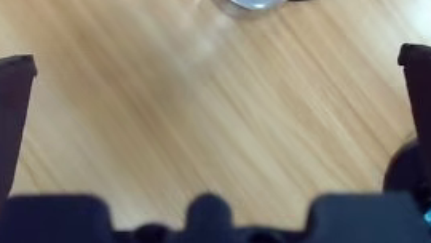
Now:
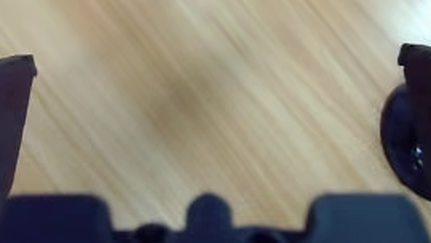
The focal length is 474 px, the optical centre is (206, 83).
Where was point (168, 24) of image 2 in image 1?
[164, 85]
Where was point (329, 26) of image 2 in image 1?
[332, 82]
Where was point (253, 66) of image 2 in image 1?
[251, 128]
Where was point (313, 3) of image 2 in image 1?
[316, 58]
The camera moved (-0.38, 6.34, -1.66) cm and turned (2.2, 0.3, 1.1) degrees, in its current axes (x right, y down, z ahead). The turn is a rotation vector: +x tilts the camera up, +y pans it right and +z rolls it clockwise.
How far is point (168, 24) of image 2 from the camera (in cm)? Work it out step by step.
Same point in image 1: (164, 85)
Lens distortion: small
Without the rotation = (164, 85) rotated by (-2.2, -0.3, -1.1) degrees = (162, 104)
Parallax in y = 104 − 24 = 80 px
Pixels from centre = 104 − 83 = 21 px
Depth = (focal length × move down − pixels from centre × move ahead) ÷ parallax = (474 × 6.34 − 21 × (-1.66)) ÷ 80 = (3005.16 − (-34.86)) ÷ 80 = 3040.02 ÷ 80 = 38.0 cm
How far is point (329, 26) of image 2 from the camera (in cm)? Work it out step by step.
Same point in image 1: (332, 82)
Lens distortion: small
Without the rotation = (332, 82) rotated by (-2.2, -0.3, -1.1) degrees = (330, 98)
Parallax in y = 98 − 26 = 72 px
Pixels from centre = 98 − 83 = 15 px
Depth = (focal length × move down − pixels from centre × move ahead) ÷ parallax = (474 × 6.34 − 15 × (-1.66)) ÷ 72 = (3005.16 − (-24.9)) ÷ 72 = 3030.06 ÷ 72 = 42.1 cm
